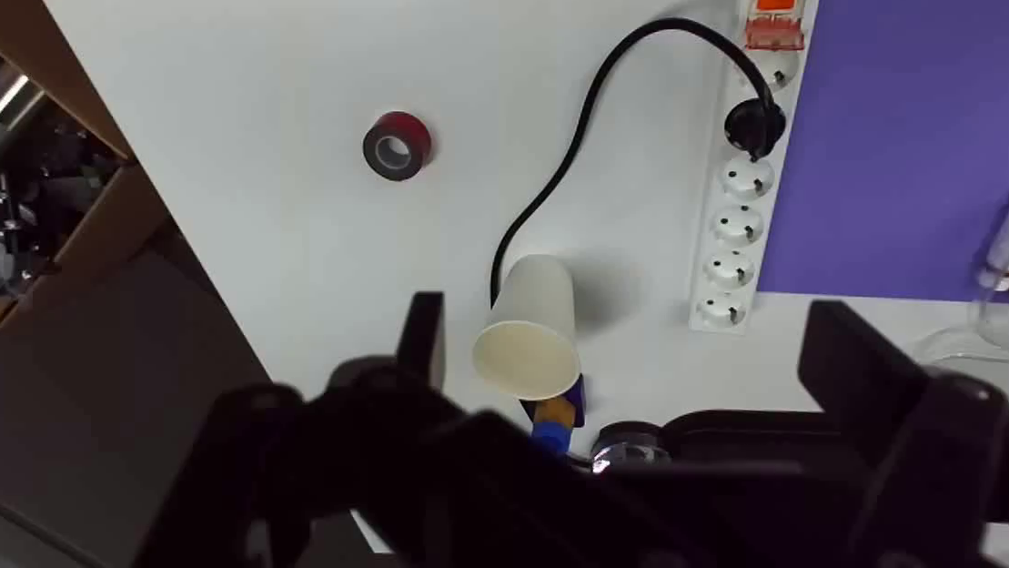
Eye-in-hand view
Dragging the black plug to the right in the image: away from the centre or toward the centre?
Answer:
away from the centre
If a robot told to pick up whichever of the red tape roll or the black plug is on the left grabbed the wrong one, which did it grab?
Answer:
the black plug
If the robot must leave behind whichever item appears nearer the bottom of the photo, which of the red tape roll or the white cup does it take?
Answer:
the red tape roll
